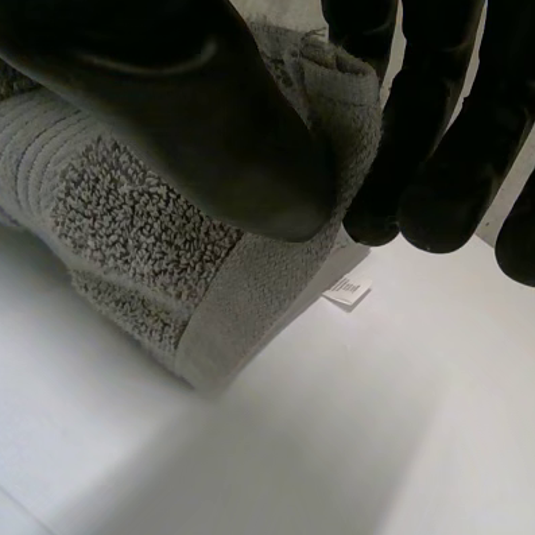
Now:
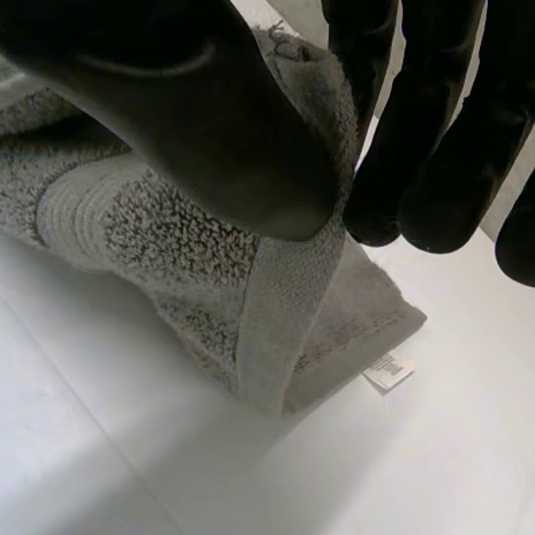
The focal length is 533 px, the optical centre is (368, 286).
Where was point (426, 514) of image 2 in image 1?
[444, 515]
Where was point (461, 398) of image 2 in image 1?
[454, 377]
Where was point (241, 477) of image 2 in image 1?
[209, 515]
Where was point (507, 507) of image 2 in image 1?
[530, 489]
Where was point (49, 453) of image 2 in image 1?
out of view
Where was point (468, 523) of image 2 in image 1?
[493, 516]
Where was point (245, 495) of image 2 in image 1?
out of view
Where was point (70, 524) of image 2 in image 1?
out of view
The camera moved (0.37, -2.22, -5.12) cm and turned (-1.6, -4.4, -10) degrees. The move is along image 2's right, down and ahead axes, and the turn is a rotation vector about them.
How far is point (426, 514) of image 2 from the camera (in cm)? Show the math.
Same point in image 1: (444, 515)
Lens distortion: small
Corrected for the turn = (444, 515) rotated by (1.6, 4.4, 10) degrees = (445, 513)
Disparity in x = 445 − 426 = 19 px
Pixels from centre = 445 − 368 = 77 px
Depth = (focal length × move right − pixels from centre × move ahead) ÷ disparity = (533 × 0.37 − 77 × (-5.12)) ÷ 19 = (197.21 − (-394.24)) ÷ 19 = 591.45 ÷ 19 = 31.1 cm
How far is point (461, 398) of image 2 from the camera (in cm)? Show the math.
Same point in image 1: (454, 377)
Lens distortion: small
Corrected for the turn = (454, 377) rotated by (1.6, 4.4, 10) degrees = (480, 380)
Disparity in x = 480 − 461 = 19 px
Pixels from centre = 480 − 368 = 112 px
Depth = (focal length × move right − pixels from centre × move ahead) ÷ disparity = (533 × 0.37 − 112 × (-5.12)) ÷ 19 = (197.21 − (-573.44)) ÷ 19 = 770.65 ÷ 19 = 40.6 cm
